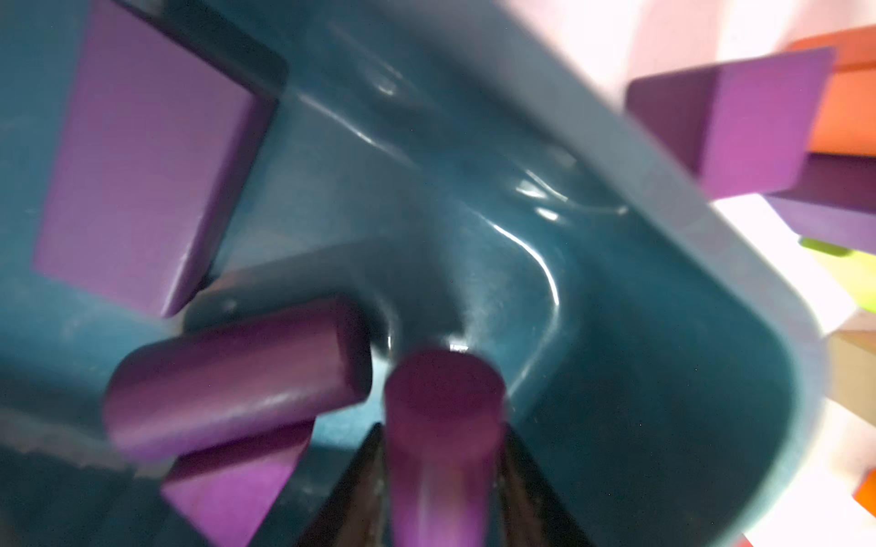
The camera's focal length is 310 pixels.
With zero at the image's left edge, would a horizontal ruler reading at the purple cylinder at column 208, row 388 exceed one at the purple brick at column 731, row 115?
A. yes
B. no
B. no
If a push sent the purple brick at column 731, row 115 sliding away from the purple cylinder at column 208, row 388, which direction would it head from the camera's viewpoint, left or right?
A. left
B. right
B. right
